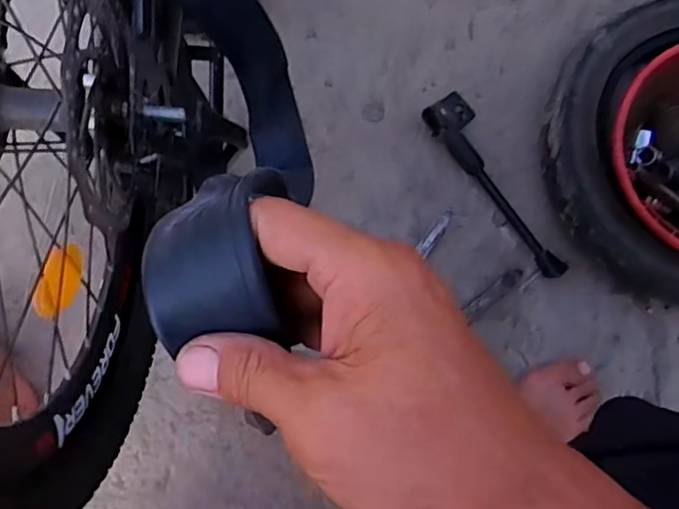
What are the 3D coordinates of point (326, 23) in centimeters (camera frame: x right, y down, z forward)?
(-1.7, -29.1, 76.4)

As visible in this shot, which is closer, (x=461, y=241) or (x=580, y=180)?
(x=580, y=180)

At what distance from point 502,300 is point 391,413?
567 millimetres

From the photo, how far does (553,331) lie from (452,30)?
0.389 m

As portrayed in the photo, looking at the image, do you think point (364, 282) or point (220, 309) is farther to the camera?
point (220, 309)

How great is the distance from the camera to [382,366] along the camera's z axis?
6.85 inches

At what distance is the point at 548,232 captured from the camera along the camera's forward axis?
0.713 metres

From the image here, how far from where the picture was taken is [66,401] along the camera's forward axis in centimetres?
40.3

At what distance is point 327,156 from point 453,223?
0.174 m

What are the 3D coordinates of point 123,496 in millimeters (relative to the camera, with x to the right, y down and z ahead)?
(-239, 268, 676)

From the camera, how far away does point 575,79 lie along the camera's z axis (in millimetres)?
659

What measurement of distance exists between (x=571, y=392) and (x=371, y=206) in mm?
309

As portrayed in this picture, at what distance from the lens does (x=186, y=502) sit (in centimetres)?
68.6

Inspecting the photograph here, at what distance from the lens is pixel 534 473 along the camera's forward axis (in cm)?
17.1

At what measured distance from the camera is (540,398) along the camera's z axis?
2.130 ft

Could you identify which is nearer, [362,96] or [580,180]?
[580,180]

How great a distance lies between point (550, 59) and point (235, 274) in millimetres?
653

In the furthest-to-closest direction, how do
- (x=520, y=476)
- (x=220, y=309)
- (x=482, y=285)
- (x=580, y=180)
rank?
1. (x=482, y=285)
2. (x=580, y=180)
3. (x=220, y=309)
4. (x=520, y=476)

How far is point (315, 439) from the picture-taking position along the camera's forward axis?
0.177 meters

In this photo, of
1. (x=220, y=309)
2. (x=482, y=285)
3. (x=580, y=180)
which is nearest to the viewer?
(x=220, y=309)

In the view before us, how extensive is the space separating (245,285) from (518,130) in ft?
1.937

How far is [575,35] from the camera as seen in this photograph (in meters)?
0.741

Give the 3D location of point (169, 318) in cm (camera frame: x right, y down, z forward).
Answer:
(-5.9, 2.2, 21.2)
